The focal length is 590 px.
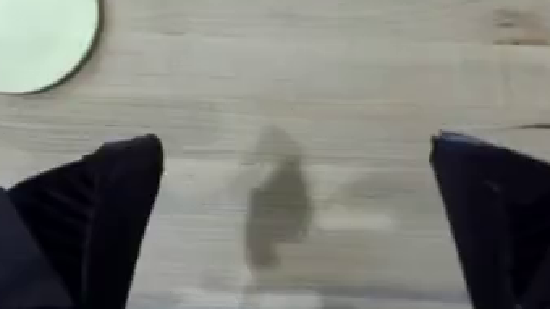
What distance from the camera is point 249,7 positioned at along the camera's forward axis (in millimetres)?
431

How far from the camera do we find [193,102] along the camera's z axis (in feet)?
1.403

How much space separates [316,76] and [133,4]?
0.148 meters

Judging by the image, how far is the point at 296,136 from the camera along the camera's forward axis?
420mm

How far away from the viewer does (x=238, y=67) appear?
428 mm

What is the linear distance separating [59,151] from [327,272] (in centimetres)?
20.9

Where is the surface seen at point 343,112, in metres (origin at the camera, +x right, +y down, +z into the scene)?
(0.049, -0.030, 0.419)

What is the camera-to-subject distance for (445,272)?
1.324ft

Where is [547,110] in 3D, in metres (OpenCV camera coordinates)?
(0.191, -0.031, 0.408)

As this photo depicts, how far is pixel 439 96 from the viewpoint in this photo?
41.5 centimetres

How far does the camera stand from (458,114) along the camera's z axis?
1.353 feet

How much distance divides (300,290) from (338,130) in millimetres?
113

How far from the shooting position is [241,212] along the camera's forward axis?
16.44 inches

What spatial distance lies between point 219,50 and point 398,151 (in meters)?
0.148

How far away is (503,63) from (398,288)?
6.85 inches

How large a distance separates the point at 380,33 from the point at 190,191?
0.178 m

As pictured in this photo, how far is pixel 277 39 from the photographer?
427 millimetres

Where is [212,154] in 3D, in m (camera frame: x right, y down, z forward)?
(-0.044, 0.000, 0.423)
